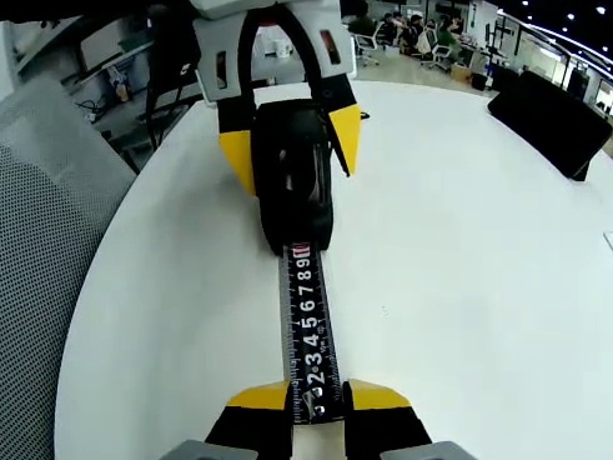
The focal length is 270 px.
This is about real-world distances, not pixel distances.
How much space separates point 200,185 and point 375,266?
0.591 ft

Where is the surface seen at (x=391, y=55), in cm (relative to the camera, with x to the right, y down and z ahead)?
(161.3, -346.6, 418.9)

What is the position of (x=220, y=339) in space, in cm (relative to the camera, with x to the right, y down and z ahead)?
(-5.0, 6.2, 13.7)

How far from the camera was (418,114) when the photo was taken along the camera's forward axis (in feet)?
1.127

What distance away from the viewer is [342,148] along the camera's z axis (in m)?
0.165

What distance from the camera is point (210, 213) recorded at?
0.213 m

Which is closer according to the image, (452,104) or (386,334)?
(386,334)

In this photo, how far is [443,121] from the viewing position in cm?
33.0

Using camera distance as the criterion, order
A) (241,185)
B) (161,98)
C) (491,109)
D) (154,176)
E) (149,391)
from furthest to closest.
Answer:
(161,98) → (491,109) → (154,176) → (241,185) → (149,391)

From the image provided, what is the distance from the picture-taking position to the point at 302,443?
9.6cm

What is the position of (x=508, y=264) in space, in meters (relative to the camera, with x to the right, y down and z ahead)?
(0.154, 0.022, 0.158)

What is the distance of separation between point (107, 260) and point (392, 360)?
23.5 centimetres

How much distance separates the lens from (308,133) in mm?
136

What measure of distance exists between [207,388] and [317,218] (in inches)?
4.53

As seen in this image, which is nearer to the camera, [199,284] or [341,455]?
[341,455]

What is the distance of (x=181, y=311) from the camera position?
0.150 metres

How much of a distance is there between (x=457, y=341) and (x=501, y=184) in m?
0.196

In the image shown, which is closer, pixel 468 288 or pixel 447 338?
pixel 447 338

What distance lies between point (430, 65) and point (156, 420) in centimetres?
543.0

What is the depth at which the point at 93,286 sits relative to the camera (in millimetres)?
167

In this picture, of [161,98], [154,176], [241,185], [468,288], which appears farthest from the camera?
[161,98]

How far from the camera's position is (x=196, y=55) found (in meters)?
0.135

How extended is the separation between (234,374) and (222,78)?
0.572 feet
